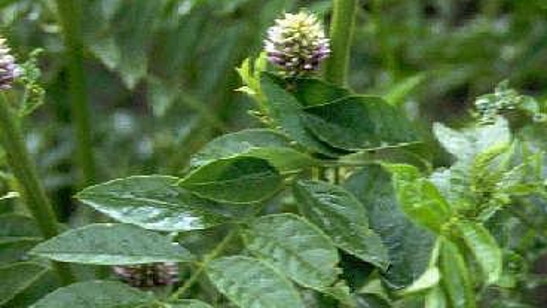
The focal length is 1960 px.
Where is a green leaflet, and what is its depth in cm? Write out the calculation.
Position in the image: (110, 246)
Endpoints: (31, 249), (192, 256)
Span in the image = sqrt((192 - 31)^2 + (256 - 249)^2) = 161 px
Physical span ≈ 4.8 cm
Distance = focal length * physical span / span in the image = 1960 * 4.8 / 161 = 58.4 cm
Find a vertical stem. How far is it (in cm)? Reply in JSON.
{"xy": [67, 3], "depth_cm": 71.6}
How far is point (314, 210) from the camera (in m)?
0.596
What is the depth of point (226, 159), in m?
0.583
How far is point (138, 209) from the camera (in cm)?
58.8
